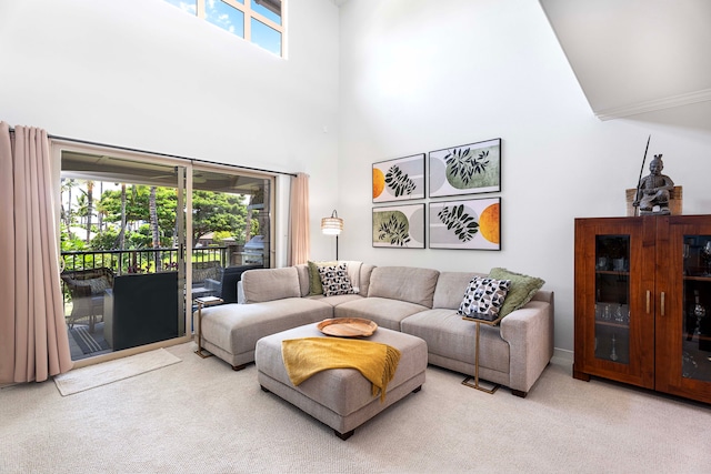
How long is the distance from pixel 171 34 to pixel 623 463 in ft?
16.9

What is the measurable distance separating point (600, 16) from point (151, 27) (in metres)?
3.93

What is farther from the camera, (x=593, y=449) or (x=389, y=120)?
(x=389, y=120)

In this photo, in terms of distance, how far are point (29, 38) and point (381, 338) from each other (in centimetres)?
383

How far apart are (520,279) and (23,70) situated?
459 cm

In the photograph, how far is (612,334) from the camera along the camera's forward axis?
2648mm

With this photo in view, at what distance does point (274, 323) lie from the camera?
3.27 meters

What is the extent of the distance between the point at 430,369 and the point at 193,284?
2849 mm

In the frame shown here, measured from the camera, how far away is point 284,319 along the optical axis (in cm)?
336

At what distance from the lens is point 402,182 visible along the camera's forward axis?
14.5ft

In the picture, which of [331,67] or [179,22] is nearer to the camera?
[179,22]

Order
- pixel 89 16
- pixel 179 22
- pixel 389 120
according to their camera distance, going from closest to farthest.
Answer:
pixel 89 16 → pixel 179 22 → pixel 389 120

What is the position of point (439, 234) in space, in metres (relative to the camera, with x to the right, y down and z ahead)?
(1.03, -0.03, 4.06)

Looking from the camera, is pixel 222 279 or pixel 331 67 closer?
pixel 222 279

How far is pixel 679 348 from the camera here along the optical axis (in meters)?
2.37

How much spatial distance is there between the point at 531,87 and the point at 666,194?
1.62 meters

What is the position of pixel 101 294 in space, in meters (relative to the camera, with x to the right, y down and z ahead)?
(-2.62, 0.60, 3.43)

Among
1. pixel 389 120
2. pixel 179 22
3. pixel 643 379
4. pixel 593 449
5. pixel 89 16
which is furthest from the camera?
pixel 389 120

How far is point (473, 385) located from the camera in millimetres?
2695

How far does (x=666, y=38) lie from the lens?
188 cm

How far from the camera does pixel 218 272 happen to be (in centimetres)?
425

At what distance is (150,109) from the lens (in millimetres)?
3432

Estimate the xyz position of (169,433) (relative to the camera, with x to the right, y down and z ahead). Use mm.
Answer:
(-1155, 1220, 2061)
